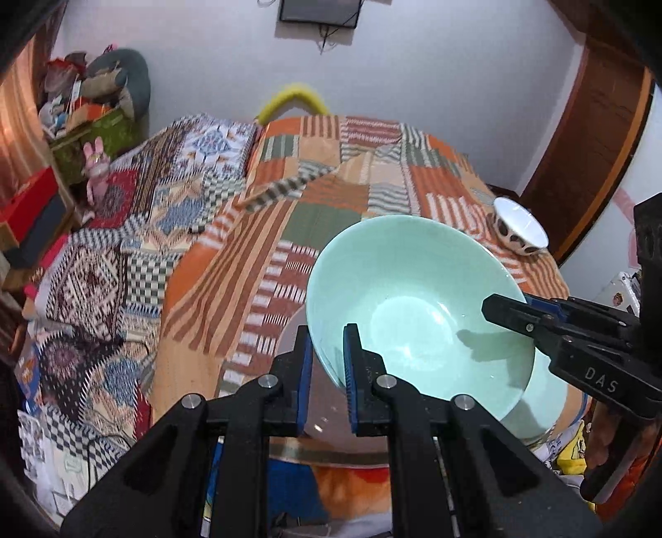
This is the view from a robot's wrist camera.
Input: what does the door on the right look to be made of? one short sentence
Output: It looks like it's made of wood.
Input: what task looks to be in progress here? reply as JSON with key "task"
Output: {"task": "picking up or placing a bowl with a gripper"}
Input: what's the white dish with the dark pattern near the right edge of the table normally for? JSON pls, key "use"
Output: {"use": "holding food or drink"}
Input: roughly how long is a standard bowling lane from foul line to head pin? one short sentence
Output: It's 60 feet, or about 18.3 metres.
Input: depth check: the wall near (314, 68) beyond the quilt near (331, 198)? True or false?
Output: True
